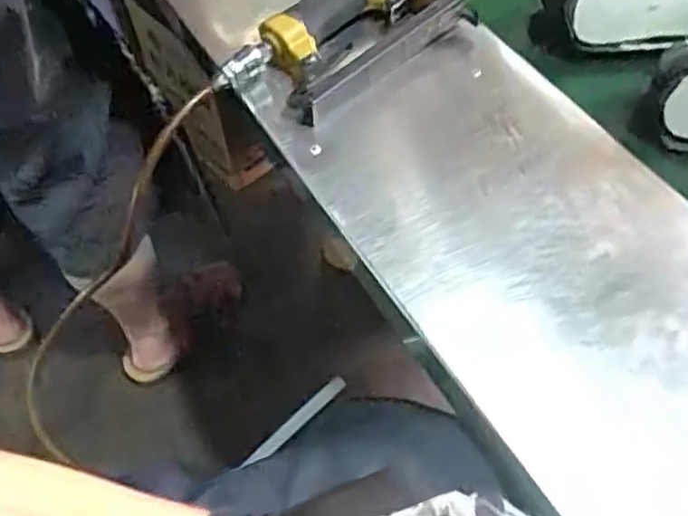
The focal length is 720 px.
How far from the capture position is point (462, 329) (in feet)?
1.580

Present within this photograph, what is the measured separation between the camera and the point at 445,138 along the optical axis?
56.9 cm

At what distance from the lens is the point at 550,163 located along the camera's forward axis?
1.818ft

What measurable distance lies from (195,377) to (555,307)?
86.4 centimetres

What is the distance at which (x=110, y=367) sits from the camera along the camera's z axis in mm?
1179

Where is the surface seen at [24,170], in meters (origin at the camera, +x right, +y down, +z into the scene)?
(-0.363, -0.099, 0.801)

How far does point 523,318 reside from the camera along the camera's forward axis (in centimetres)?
48.0

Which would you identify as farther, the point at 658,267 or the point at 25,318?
the point at 25,318

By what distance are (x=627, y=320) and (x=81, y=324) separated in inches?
34.97

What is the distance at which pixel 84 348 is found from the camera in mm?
1147

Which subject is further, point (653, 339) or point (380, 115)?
point (380, 115)

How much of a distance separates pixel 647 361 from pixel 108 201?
0.634 meters

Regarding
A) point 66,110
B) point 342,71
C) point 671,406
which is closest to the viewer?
point 671,406

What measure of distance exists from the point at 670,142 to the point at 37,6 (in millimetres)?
568

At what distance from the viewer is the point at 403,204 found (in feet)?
1.745

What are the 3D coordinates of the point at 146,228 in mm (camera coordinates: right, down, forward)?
(-263, -39, 943)

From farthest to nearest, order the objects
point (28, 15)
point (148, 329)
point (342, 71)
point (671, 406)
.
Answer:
point (148, 329) → point (28, 15) → point (342, 71) → point (671, 406)

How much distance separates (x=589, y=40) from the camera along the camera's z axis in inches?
25.32

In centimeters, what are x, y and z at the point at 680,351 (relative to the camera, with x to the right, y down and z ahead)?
(21.1, 5.9, 46.1)

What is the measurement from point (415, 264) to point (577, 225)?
121 mm

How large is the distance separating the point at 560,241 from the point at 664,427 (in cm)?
13.6

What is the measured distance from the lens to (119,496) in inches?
13.13

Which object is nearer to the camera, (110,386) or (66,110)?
(66,110)
